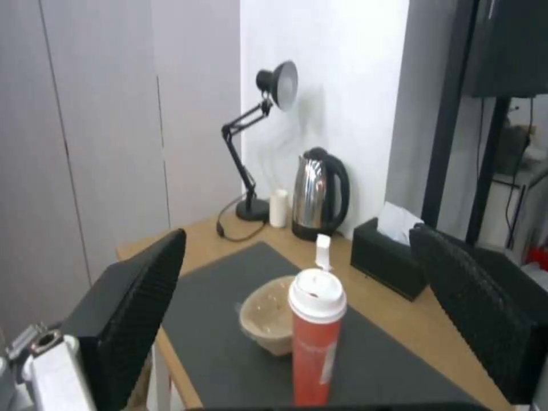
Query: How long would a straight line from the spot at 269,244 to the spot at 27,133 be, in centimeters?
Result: 108.5 centimetres
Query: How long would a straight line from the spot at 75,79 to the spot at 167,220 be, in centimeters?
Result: 62.7 centimetres
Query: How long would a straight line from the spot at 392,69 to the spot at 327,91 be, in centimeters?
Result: 25.0 centimetres
